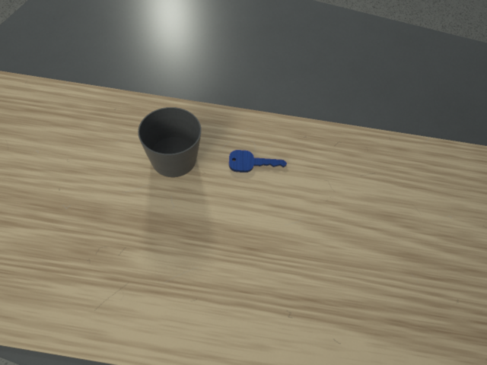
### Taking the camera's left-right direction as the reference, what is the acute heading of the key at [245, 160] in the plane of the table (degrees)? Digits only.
2

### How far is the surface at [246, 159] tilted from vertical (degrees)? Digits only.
90

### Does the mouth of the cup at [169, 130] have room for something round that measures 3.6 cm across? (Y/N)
Y

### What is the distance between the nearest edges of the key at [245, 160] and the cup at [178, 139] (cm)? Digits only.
3.0

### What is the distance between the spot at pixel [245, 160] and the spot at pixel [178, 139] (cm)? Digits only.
6.8

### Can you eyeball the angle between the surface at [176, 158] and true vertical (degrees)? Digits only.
6

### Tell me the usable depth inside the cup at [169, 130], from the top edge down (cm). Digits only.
3.5

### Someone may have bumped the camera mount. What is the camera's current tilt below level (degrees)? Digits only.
57

